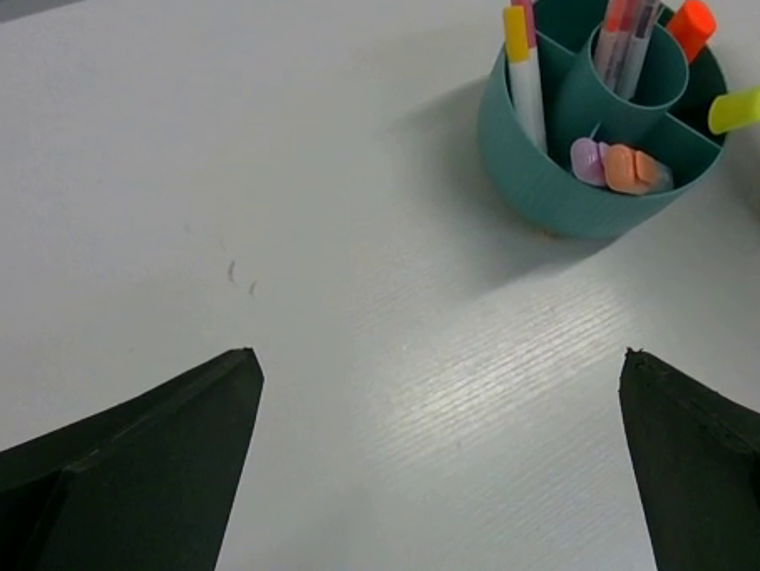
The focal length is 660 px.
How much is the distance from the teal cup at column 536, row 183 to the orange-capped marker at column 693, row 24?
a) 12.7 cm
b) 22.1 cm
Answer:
a
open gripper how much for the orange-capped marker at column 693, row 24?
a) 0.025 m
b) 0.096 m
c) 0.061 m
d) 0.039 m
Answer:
a
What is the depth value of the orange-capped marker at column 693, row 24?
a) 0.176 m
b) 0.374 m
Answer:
b
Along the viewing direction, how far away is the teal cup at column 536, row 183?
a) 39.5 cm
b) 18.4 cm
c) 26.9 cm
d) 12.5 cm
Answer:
a
